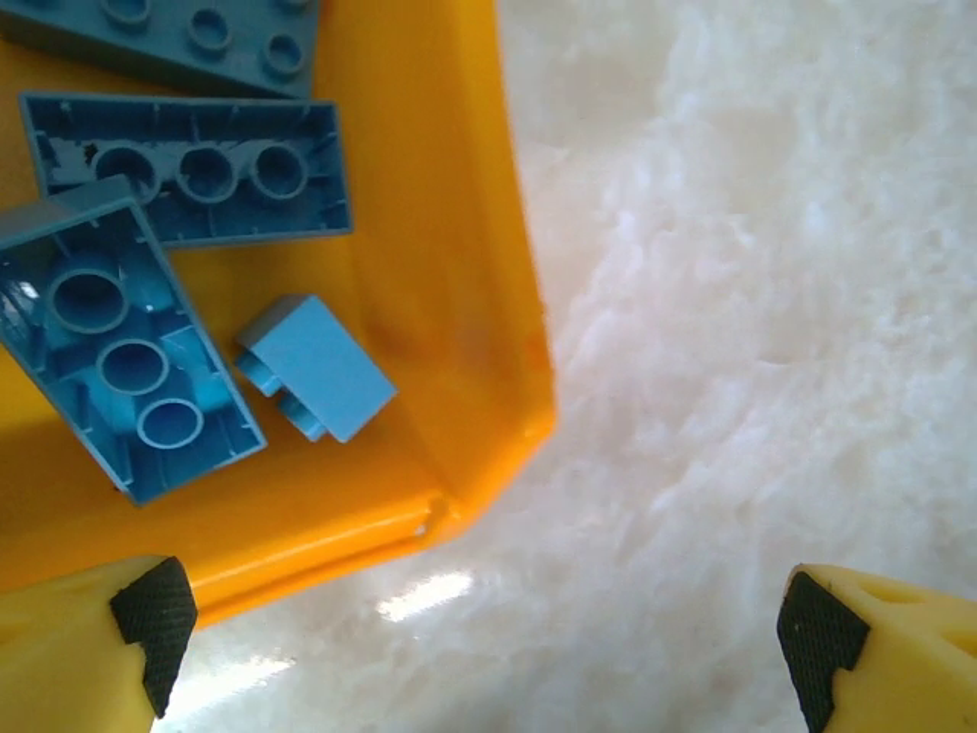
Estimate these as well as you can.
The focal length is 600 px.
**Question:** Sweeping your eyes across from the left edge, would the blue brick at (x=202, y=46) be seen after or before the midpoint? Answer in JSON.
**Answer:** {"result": "before"}

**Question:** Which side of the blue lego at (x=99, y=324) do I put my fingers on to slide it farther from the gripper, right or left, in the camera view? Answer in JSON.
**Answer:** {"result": "right"}

